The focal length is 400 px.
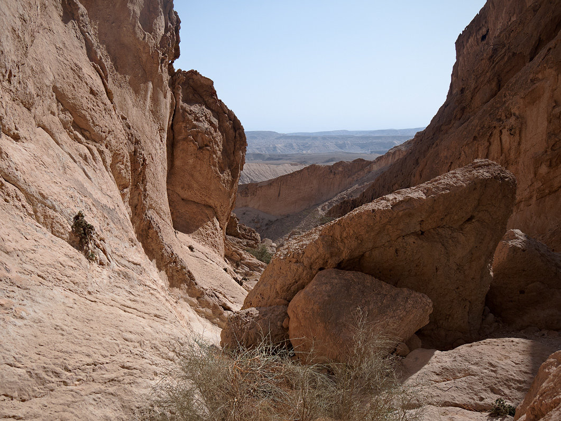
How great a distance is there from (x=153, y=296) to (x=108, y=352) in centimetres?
175

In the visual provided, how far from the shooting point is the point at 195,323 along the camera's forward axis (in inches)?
263

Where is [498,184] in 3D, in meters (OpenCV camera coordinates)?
(3.12, -0.38, 5.72)

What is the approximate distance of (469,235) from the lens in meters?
5.72

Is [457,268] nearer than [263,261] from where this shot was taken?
Yes

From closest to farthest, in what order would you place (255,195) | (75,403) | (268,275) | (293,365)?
(75,403)
(293,365)
(268,275)
(255,195)

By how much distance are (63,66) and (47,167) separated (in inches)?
81.5

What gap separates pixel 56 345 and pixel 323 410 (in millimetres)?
2259

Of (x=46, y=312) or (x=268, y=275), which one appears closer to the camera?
(x=46, y=312)

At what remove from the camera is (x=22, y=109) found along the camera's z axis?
14.8ft

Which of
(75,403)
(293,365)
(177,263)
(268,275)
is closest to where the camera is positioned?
(75,403)

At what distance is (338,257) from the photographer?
5.43 metres

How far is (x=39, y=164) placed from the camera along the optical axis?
14.5 ft

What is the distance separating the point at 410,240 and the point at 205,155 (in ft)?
23.7

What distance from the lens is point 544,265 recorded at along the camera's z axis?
6.45 m

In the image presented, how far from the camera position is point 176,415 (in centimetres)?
310

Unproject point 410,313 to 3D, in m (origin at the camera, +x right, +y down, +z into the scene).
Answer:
(1.54, 1.22, 4.72)

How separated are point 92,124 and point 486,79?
54.1 feet

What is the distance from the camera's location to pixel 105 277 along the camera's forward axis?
450 cm

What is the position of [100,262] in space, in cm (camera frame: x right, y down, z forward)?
(-208, 59, 460)

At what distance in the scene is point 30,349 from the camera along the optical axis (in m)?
2.96

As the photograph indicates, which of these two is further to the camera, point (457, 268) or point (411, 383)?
point (457, 268)

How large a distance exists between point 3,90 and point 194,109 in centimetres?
734
